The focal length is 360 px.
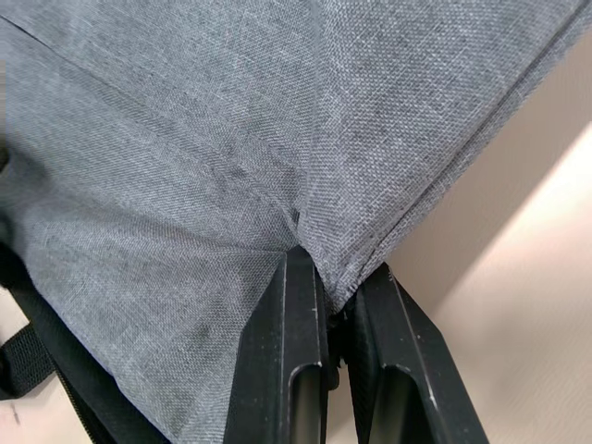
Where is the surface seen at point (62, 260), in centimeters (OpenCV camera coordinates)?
(-7.9, 1.4, 12.1)

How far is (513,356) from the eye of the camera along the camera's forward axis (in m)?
0.09

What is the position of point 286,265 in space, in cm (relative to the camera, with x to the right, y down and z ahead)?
(-0.3, 1.0, 7.6)

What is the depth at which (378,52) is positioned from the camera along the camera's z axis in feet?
0.22

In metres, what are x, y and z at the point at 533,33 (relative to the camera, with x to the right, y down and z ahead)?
(0.044, -0.035, 0.067)

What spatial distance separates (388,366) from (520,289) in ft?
0.18

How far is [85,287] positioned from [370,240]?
9.6cm

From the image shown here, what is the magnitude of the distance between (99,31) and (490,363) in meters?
0.15

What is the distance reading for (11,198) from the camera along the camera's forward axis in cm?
13.1

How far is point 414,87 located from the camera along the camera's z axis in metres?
0.07

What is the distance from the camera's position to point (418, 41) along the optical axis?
0.07m

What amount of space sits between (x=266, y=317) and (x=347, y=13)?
61 mm

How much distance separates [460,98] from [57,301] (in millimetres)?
134

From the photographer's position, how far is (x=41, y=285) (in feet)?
0.41

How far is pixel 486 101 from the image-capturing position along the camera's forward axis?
67 millimetres

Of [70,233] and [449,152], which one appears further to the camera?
[70,233]

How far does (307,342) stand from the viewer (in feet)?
0.20

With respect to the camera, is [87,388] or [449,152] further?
[87,388]

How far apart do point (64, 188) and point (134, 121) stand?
1.51 inches

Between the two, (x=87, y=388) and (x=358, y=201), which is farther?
(x=87, y=388)

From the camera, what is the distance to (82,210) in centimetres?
12.0
